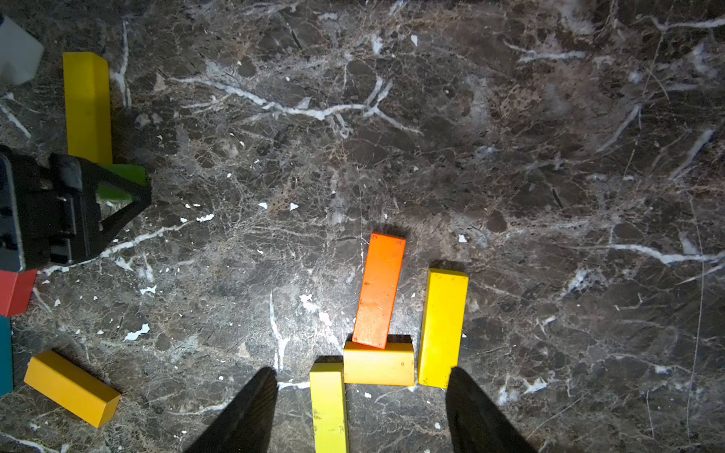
end effector lateral offset to the yellow bar seen at (446, 291): Right 7cm
hand-frame displacement to the lemon-yellow bar seen at (84, 67): Left 24cm; up 11cm; forward 19cm
axial distance tip to the orange bar seen at (386, 249): 12cm
gripper advance to level with the yellow bar seen at (446, 291): 10cm
side shift to align with the orange bar seen at (386, 249): Right 2cm
